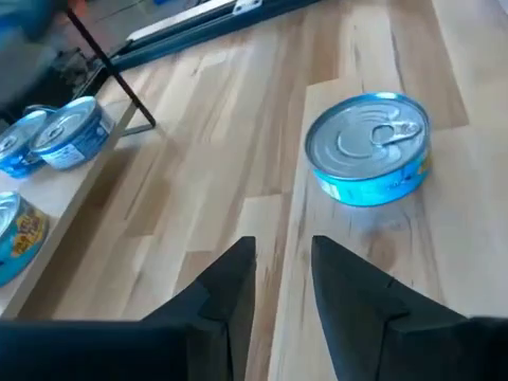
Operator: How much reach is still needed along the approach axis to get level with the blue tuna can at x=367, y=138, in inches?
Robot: ~5.5 inches
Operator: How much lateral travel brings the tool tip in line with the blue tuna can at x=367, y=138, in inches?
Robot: Right 2.6 inches
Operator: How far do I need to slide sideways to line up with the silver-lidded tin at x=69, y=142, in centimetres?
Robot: Left 19.9 centimetres
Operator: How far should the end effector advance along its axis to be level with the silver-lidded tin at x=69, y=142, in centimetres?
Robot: ~24.3 centimetres
